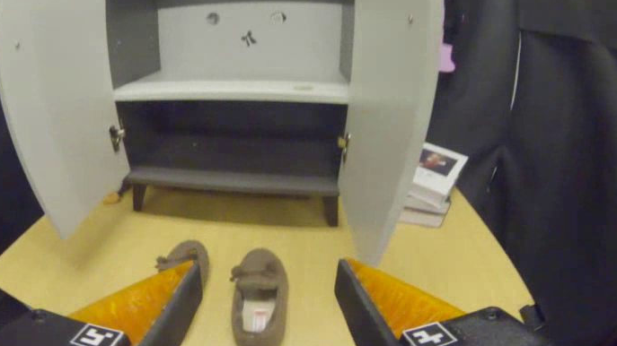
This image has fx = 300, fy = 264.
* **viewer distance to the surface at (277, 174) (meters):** 0.578
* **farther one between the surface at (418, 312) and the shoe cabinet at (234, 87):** shoe cabinet at (234, 87)
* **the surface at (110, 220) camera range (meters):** 0.545
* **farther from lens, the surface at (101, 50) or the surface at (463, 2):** surface at (463, 2)
